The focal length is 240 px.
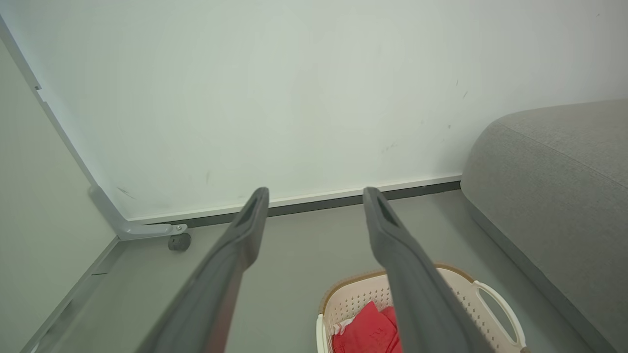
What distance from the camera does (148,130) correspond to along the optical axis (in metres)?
0.610

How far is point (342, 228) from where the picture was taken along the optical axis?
2.413 feet

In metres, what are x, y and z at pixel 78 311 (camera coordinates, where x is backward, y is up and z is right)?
(-0.561, -0.323, -0.609)

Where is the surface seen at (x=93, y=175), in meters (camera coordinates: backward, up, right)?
(-0.622, 0.027, -0.611)

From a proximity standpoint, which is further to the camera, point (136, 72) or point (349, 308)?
point (136, 72)

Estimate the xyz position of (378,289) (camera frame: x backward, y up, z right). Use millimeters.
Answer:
(-463, -204, 123)

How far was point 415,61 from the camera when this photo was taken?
599mm

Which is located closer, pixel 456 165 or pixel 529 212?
pixel 529 212

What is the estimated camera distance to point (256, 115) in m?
0.627

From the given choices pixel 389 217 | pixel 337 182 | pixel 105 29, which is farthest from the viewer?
pixel 337 182

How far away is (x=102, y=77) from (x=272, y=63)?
405 mm

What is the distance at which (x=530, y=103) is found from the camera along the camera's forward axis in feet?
2.268

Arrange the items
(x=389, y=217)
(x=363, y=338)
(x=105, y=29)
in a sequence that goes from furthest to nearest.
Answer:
(x=105, y=29)
(x=363, y=338)
(x=389, y=217)

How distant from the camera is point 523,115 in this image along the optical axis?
534 mm

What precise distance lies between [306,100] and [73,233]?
2.193 feet

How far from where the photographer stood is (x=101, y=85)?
1.780 feet

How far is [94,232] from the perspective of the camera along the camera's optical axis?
1.965 ft

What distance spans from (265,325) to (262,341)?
33 mm

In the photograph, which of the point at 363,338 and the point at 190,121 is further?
the point at 190,121

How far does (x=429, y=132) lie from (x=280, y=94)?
449 millimetres

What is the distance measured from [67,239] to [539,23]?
130.0 cm

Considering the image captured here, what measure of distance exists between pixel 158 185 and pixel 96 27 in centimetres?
40.6

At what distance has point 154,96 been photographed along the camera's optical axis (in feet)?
1.872
